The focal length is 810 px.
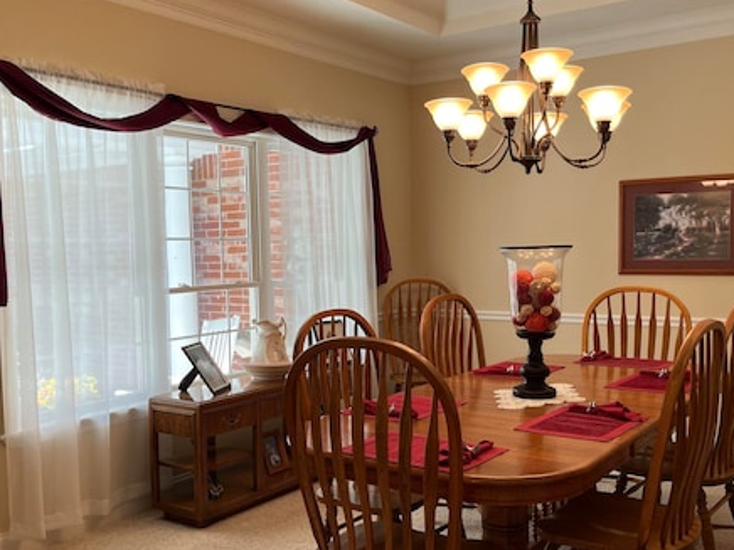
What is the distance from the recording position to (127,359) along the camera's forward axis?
3.82 metres

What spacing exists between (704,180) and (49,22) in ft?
12.0

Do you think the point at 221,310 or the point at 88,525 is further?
the point at 221,310

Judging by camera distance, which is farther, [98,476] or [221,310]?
[221,310]

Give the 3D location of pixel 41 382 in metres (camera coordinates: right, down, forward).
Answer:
(-1.41, 0.47, 3.43)

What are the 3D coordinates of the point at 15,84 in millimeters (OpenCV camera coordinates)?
(-1438, -779, 3273)

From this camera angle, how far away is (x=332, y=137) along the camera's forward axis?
513 cm

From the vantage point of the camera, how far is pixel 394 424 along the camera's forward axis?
2598mm

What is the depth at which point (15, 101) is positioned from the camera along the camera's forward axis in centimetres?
333

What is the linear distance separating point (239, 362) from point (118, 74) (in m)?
1.61

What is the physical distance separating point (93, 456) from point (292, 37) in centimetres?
265

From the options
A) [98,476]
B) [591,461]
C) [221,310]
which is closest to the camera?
[591,461]

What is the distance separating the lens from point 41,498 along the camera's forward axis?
11.0 ft

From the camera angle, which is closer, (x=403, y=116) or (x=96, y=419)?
(x=96, y=419)

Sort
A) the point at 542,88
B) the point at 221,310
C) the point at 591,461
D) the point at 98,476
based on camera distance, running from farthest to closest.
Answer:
the point at 221,310
the point at 98,476
the point at 542,88
the point at 591,461

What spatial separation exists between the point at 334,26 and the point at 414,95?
49.2 inches

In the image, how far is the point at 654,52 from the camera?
197 inches

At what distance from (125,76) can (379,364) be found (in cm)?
236

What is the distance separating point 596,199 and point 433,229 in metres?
1.19

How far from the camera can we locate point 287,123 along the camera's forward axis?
468cm

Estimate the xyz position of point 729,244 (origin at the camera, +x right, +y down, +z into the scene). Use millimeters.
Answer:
(2099, -173, 4814)

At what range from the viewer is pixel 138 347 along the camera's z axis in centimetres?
389

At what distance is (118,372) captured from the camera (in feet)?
12.4
